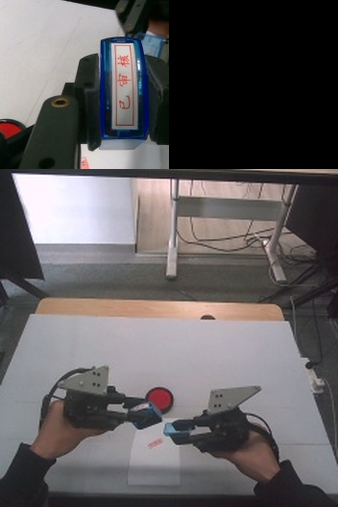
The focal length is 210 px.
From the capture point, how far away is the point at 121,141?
9.6 centimetres

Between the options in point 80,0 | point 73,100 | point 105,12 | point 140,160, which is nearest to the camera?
point 73,100

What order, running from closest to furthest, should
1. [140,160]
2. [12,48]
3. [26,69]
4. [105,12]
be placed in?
1. [140,160]
2. [26,69]
3. [12,48]
4. [105,12]

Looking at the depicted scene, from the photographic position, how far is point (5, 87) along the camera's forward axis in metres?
0.331

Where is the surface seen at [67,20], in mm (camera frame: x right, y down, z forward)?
(-36, -141, 471)

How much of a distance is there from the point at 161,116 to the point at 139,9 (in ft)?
0.437

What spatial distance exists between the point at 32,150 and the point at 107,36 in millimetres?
405

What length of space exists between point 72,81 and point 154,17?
0.169 m

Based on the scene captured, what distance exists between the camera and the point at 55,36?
16.92 inches

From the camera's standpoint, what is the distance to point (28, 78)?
346mm

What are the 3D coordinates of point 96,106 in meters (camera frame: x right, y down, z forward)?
(0.005, 0.009, 0.085)

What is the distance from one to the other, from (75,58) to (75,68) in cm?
2.8

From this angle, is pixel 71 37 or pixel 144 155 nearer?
pixel 144 155

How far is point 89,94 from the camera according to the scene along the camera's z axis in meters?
0.082

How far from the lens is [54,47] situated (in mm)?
404

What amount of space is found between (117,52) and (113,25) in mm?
387

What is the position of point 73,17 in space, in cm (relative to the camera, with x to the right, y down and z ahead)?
(-2.3, -15.0, 48.1)

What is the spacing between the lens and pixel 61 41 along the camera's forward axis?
1.371ft

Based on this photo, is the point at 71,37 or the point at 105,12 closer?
the point at 71,37

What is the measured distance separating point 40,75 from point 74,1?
0.319 metres

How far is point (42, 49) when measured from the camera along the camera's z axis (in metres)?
0.398

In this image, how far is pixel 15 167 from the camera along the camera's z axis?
66 millimetres
